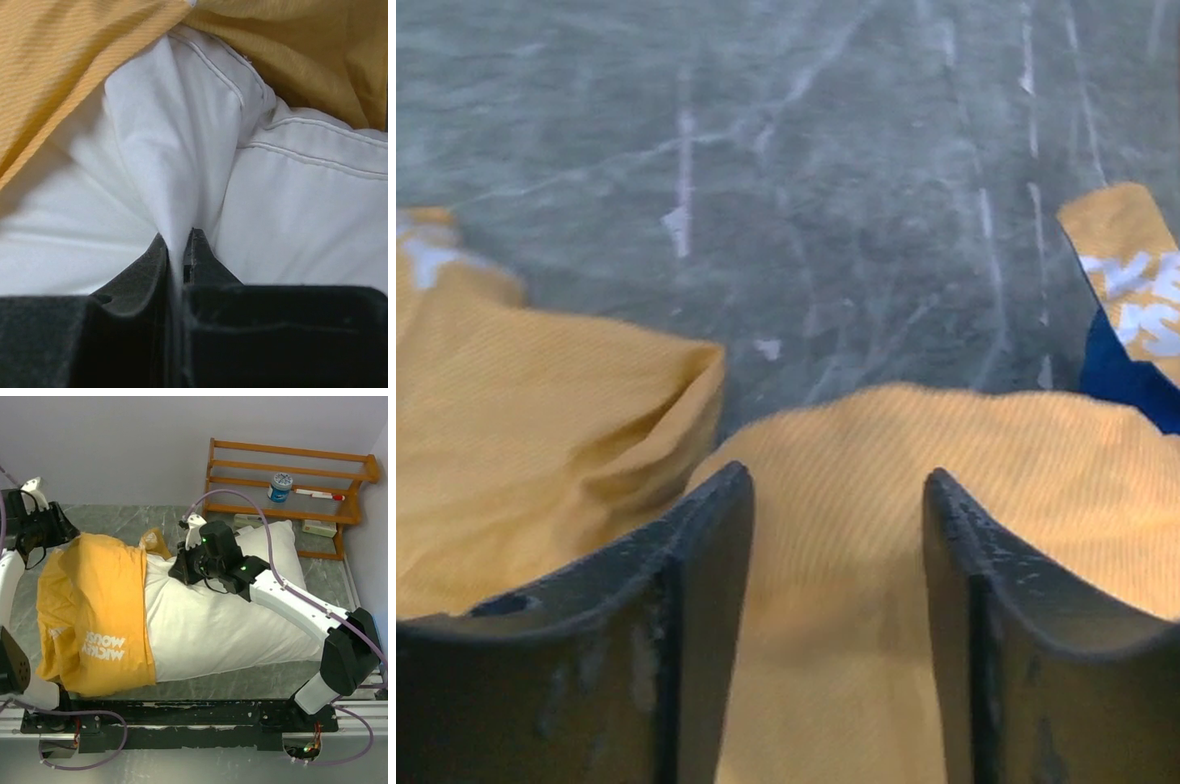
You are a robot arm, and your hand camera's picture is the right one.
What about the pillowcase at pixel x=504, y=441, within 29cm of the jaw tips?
Yes

